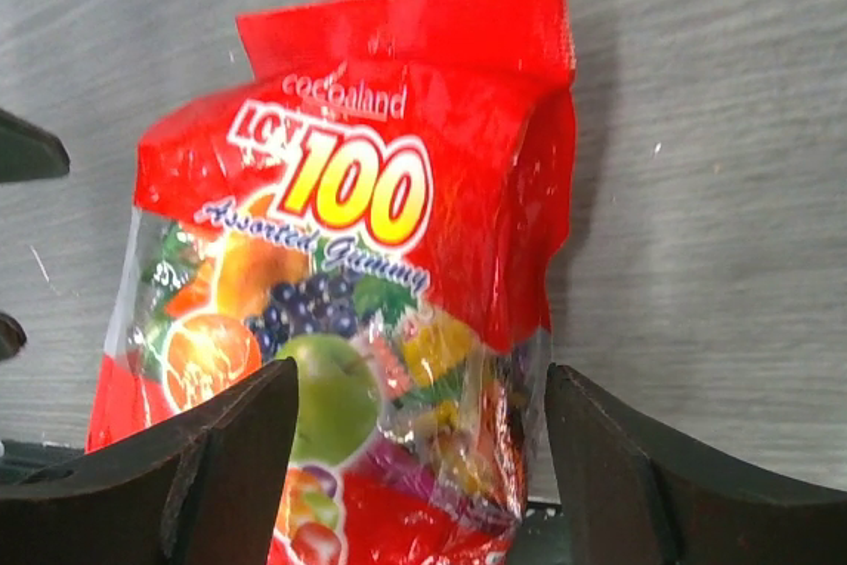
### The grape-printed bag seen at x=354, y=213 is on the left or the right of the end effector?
Left, that's it.

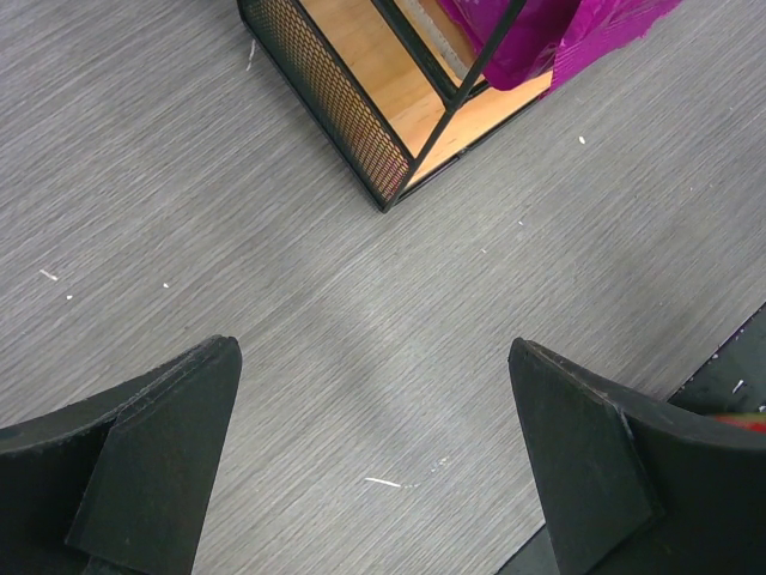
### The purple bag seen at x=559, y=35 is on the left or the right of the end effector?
Right, that's it.

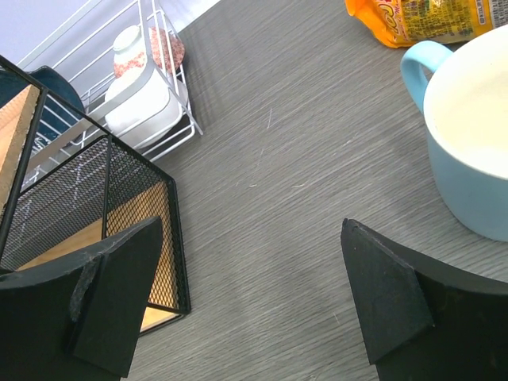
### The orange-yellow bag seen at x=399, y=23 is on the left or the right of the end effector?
Right, that's it.

